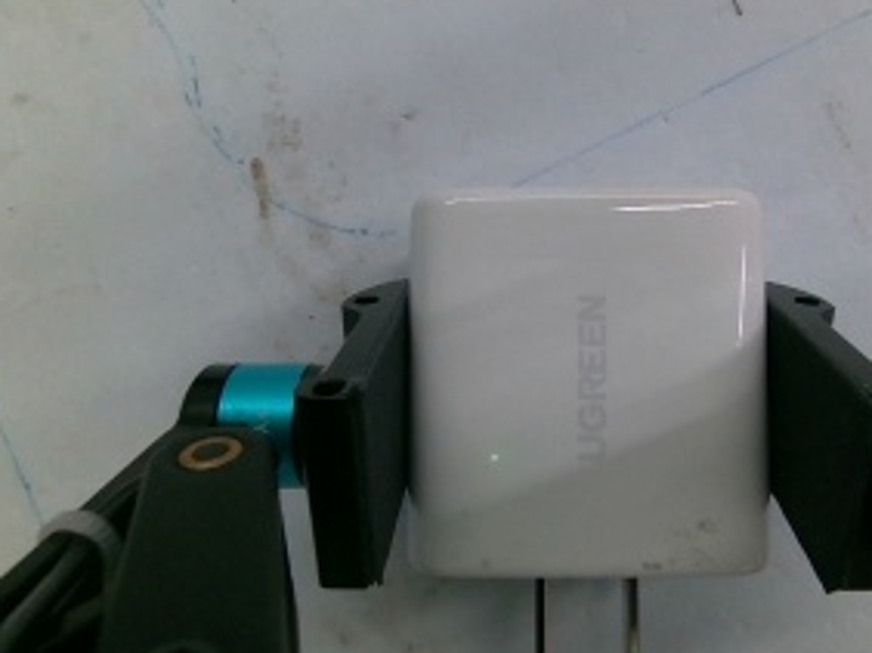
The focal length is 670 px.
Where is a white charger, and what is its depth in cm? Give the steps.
Position in the image: (589, 292)
Opposite edges: (587, 576), (591, 192)
Span in the image = √((591 − 587)² + (576 − 192)²) = 384 px
Real span ≈ 4.4 cm
Depth = focal length × real span ÷ span in the image = 670 × 4.4 ÷ 384 = 7.7 cm
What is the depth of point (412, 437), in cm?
8.0
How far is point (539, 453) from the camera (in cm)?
7.6
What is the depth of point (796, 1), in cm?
11.5
